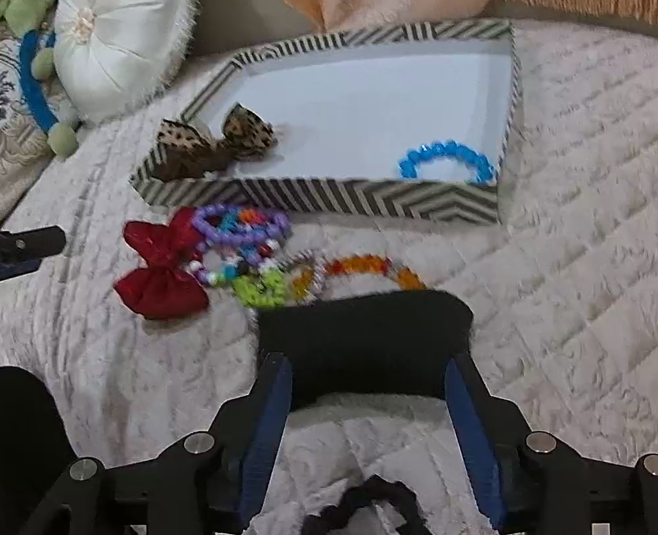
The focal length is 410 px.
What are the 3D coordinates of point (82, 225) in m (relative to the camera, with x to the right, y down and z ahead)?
(-0.295, -0.049, 0.418)

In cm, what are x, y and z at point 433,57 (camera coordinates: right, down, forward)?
(10.2, -21.2, 36.0)

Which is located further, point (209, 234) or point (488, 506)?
point (209, 234)

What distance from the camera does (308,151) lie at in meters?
0.332

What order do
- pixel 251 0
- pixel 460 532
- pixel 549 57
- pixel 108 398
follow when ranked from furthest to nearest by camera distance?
pixel 251 0
pixel 549 57
pixel 108 398
pixel 460 532

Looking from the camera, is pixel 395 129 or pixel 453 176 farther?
pixel 395 129

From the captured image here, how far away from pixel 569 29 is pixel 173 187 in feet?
1.442

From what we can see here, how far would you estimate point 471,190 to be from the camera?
210 mm

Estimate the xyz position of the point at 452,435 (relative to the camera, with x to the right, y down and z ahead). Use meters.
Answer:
(0.056, 0.077, 0.168)

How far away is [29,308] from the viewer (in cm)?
37.5

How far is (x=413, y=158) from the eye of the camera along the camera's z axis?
274 mm

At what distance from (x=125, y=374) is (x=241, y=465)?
0.230 m

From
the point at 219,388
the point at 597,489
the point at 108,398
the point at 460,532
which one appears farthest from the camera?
the point at 108,398

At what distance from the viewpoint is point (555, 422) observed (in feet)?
0.505

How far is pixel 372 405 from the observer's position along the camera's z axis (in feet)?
0.626

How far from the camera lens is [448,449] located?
0.541ft

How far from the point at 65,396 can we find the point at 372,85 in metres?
0.397

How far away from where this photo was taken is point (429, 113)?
1.014ft

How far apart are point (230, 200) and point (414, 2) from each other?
33.0 centimetres

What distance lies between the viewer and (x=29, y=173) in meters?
0.624

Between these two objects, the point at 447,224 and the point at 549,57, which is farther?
the point at 549,57

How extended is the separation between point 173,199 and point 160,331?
5.18 inches

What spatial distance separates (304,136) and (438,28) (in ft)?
0.569
